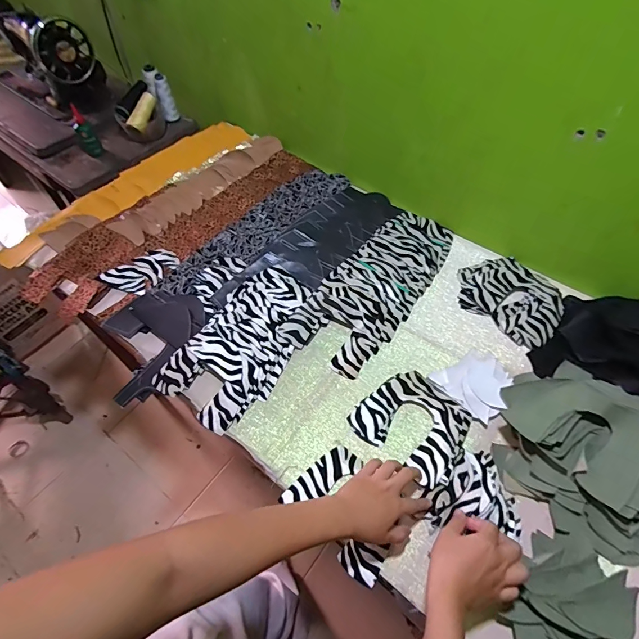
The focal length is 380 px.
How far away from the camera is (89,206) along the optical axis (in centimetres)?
85.1

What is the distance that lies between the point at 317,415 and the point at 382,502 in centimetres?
17.8

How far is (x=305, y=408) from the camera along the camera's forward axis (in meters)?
0.610

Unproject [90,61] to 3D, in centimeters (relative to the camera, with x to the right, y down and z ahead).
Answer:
(-62.2, -70.3, 103.0)

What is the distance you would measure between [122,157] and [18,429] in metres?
1.045

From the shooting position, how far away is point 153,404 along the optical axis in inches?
55.27

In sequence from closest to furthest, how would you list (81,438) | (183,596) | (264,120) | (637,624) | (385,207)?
(183,596), (637,624), (385,207), (264,120), (81,438)

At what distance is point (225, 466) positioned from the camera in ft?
4.153

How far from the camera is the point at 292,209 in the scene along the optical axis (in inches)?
33.35

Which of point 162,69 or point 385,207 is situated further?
point 162,69

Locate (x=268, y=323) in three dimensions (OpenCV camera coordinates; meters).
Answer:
(-0.091, 0.008, 0.674)

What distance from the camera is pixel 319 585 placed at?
109.5 centimetres

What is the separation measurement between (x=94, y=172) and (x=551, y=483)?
1.174m

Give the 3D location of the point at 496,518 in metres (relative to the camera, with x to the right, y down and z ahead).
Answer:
(0.231, 0.259, 0.493)

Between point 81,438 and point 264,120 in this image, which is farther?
point 81,438

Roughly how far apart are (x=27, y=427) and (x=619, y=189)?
1804 millimetres

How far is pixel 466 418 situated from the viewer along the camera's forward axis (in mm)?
574

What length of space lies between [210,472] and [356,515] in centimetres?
97.4

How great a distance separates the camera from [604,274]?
67.7 cm

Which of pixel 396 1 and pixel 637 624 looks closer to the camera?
pixel 637 624

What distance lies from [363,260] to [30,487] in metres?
1.371

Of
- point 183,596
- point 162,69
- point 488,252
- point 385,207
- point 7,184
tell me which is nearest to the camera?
point 183,596

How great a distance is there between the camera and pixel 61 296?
750mm
